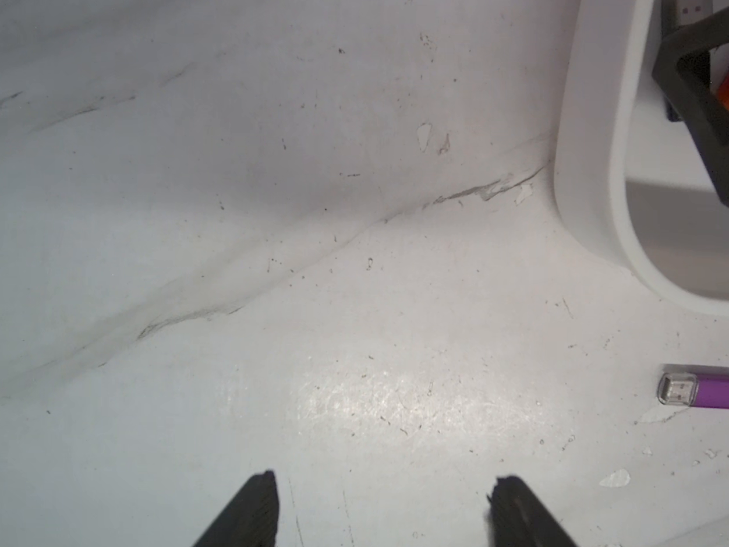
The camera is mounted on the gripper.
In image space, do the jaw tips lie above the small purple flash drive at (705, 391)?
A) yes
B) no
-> B)
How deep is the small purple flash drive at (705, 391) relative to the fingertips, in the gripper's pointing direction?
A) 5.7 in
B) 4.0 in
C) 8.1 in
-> B)
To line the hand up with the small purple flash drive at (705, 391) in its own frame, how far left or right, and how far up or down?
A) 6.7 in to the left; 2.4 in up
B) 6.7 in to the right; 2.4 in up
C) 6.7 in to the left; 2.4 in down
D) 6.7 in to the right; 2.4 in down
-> D)
